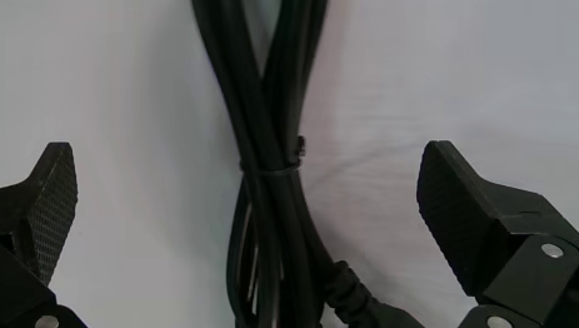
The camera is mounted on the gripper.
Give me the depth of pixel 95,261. 25.8cm
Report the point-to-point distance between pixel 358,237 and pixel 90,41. 13.5cm
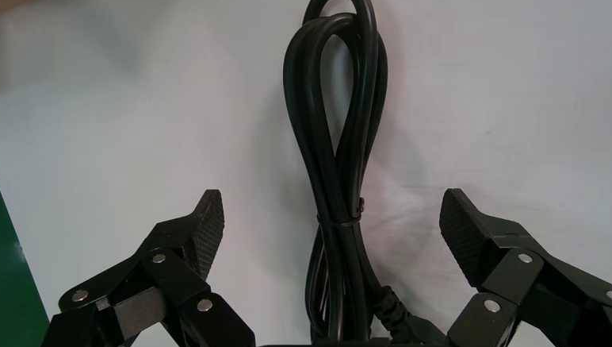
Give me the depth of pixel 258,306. 22.4cm
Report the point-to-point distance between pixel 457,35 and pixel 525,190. 7.4cm
